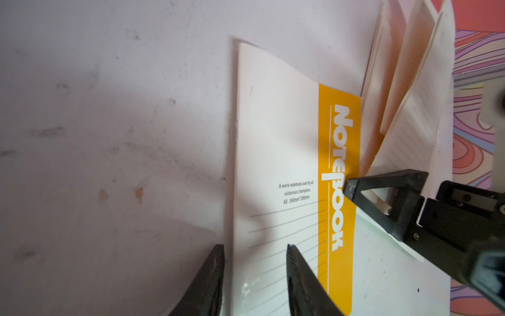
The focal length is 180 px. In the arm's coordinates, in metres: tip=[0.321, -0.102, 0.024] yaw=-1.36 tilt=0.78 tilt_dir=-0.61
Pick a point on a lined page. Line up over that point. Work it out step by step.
Lined page: pixel (423, 14)
Spot straight below the gripper: (240, 246)
Error right in the image ≈ 0.233 m
Error up in the image ≈ 0.212 m
Image right, in the arm's axes = (cos(yaw), sin(yaw)) = (cos(-1.36), sin(-1.36)) = (0.209, -0.978)
Image up, in the arm's axes = (-sin(yaw), cos(yaw)) = (0.978, 0.209)
Move = error right · image right + error up · image up = 0.233 · (0.209, -0.978) + 0.212 · (0.978, 0.209) = (0.256, -0.184) m
Goal = tip + move = (0.321, -0.102) + (0.256, -0.184) = (0.577, -0.286) m
Distance to move = √(0.256² + (-0.184)²) = 0.315 m
Lined up before the move (within 0.02 m)? 0.315 ≥ 0.02, so no
